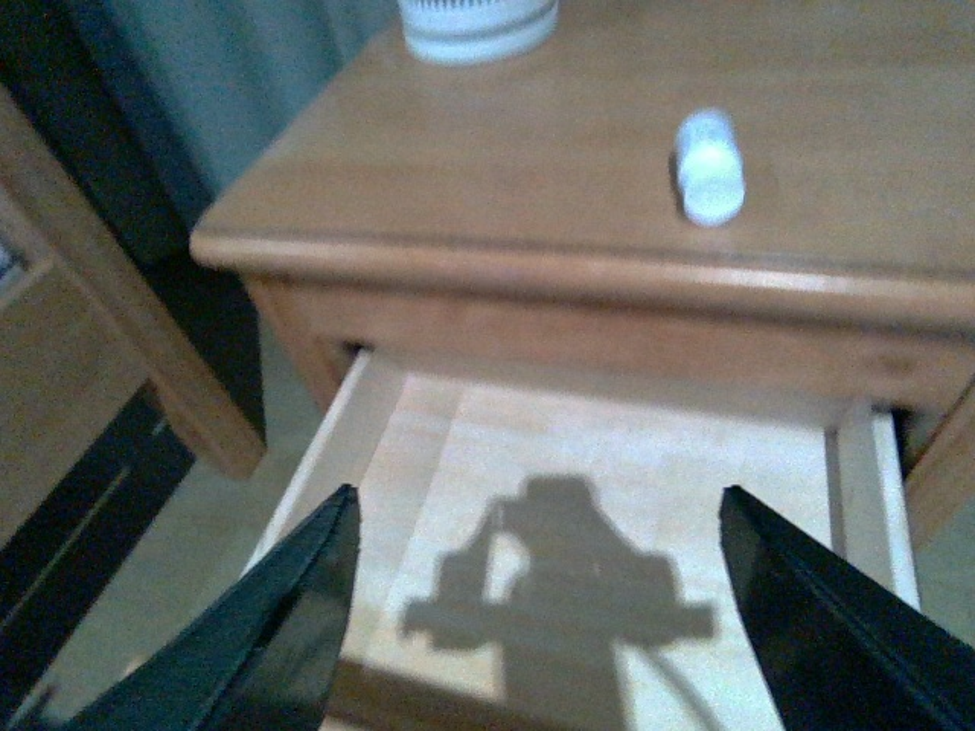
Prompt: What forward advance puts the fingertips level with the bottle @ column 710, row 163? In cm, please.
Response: 21.7 cm

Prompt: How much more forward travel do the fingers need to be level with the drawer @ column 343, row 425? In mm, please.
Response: 282 mm

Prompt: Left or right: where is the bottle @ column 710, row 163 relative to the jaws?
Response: Right

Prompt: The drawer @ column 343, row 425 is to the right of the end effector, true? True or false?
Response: False

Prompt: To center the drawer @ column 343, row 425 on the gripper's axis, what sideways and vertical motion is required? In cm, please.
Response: Left 11.2 cm / down 18.1 cm

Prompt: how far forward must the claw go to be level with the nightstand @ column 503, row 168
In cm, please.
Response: 29.4 cm

